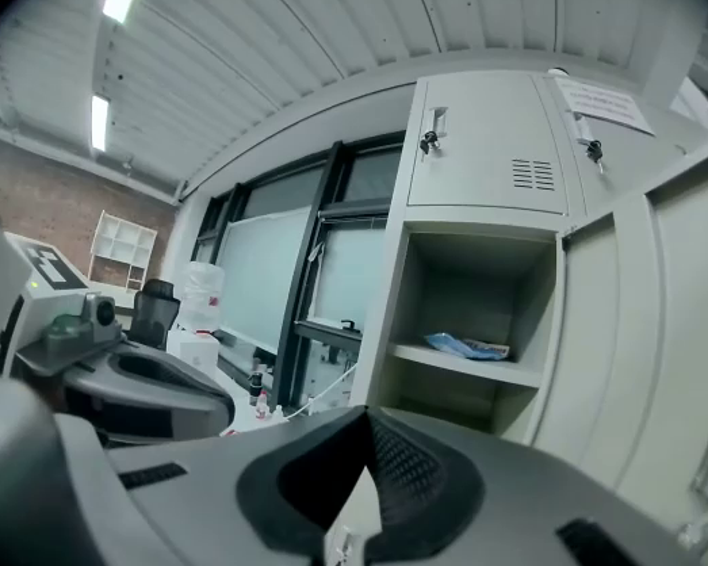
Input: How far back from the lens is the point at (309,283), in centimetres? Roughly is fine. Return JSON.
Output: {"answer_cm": 144}
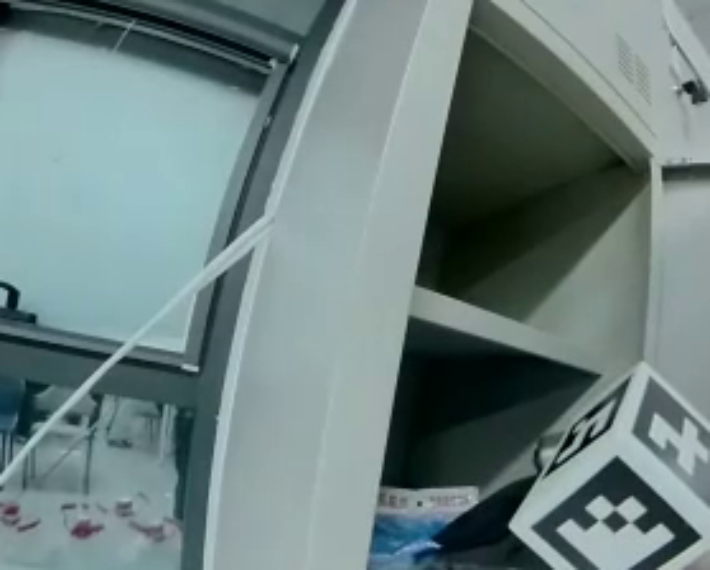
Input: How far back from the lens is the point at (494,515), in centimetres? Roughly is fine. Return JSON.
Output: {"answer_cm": 20}
